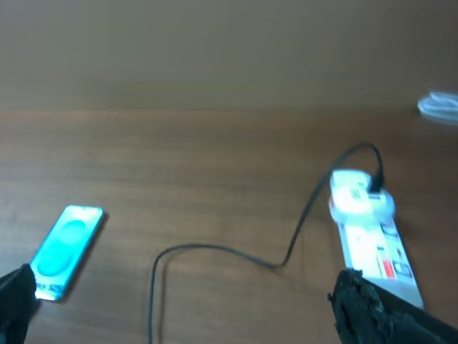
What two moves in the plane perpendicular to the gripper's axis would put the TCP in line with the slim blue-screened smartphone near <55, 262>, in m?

In the end effector's frame, pointing the fingers straight at the slim blue-screened smartphone near <55, 262> calls for a shift of 0.176 m left and 0.213 m down.

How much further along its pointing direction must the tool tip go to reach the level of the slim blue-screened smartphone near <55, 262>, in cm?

Along the gripper's pointing direction, the slim blue-screened smartphone near <55, 262> lies ahead of the fingertips by 25.5 cm.

